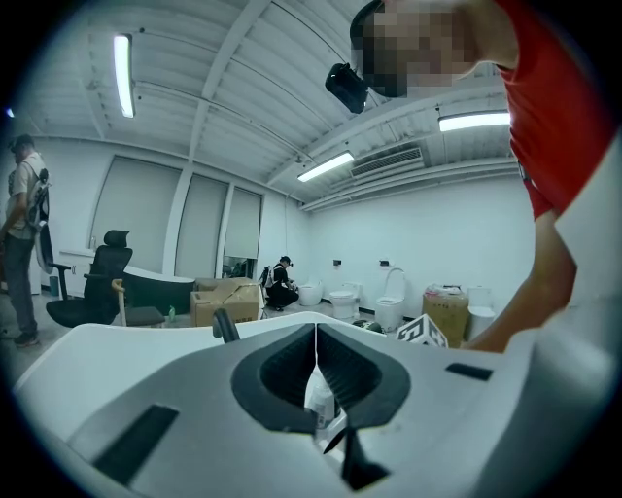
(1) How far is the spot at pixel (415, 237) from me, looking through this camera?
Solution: It's about 233 cm away.
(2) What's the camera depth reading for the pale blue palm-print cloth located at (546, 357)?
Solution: I can't answer that: there isn't a pale blue palm-print cloth in the photo.
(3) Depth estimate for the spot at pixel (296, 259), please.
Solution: 383 cm.
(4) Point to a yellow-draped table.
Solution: The camera can't see the yellow-draped table from here.
